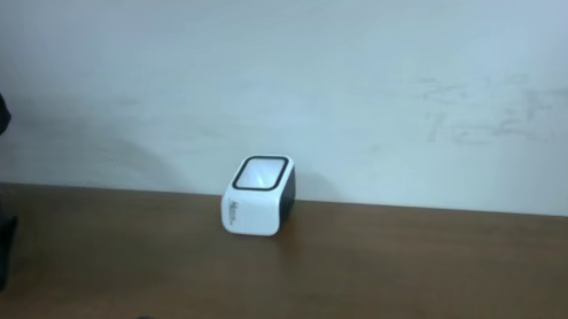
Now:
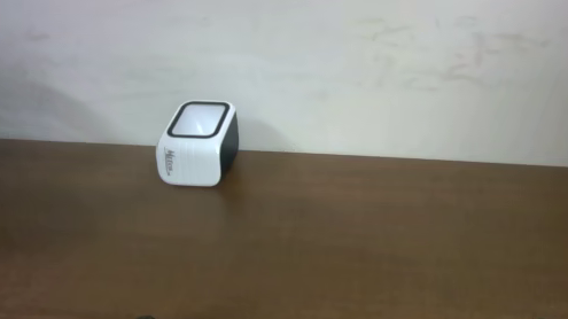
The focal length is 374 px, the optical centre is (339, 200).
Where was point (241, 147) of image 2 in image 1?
[298, 197]
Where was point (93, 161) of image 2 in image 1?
[164, 209]
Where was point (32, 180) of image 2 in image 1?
[113, 226]
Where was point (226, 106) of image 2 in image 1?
[286, 160]
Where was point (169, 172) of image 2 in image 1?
[232, 222]
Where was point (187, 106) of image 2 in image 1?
[250, 160]
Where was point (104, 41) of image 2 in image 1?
[182, 104]
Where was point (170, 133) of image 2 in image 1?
[234, 186]
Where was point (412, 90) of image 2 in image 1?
[463, 144]
